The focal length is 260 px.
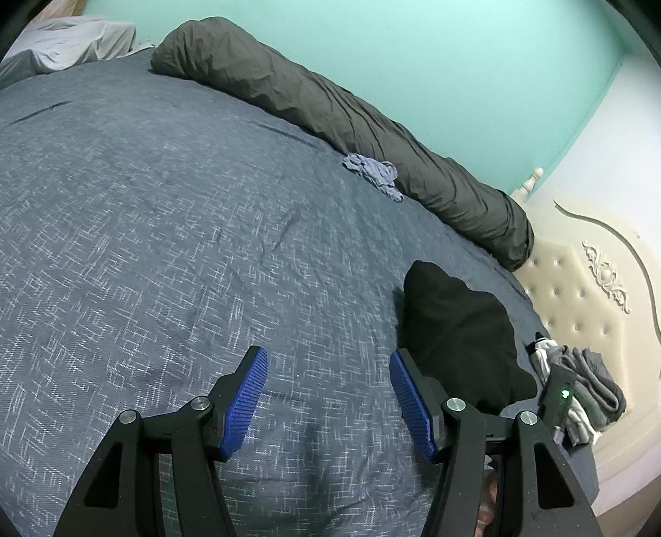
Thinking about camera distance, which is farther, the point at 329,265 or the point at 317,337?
the point at 329,265

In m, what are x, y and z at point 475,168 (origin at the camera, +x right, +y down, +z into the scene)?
(0.725, -0.505, 1.091)

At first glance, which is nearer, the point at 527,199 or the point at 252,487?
the point at 252,487

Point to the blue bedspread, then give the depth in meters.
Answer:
[133,254], 0.173 meters

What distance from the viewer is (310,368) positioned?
0.206 metres

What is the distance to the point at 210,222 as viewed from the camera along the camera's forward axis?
0.830 ft

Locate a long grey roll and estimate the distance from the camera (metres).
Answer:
(348, 121), 0.724 metres

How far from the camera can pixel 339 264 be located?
1.112ft

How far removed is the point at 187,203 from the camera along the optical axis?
25.0 centimetres

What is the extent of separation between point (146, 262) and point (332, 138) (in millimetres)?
690

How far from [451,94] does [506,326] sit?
3.523ft

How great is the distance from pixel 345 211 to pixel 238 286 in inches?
12.02

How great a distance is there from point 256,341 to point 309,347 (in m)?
0.049

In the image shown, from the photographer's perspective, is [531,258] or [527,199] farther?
[527,199]

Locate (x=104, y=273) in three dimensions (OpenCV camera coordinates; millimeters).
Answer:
(-175, 2, 145)

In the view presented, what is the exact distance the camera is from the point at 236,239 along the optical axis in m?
0.259

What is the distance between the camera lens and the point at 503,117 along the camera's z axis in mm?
907

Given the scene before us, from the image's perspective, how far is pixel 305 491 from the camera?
12.9cm

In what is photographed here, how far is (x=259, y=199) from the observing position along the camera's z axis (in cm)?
33.5

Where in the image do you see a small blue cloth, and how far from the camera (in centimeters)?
(374,171), 73.7 centimeters
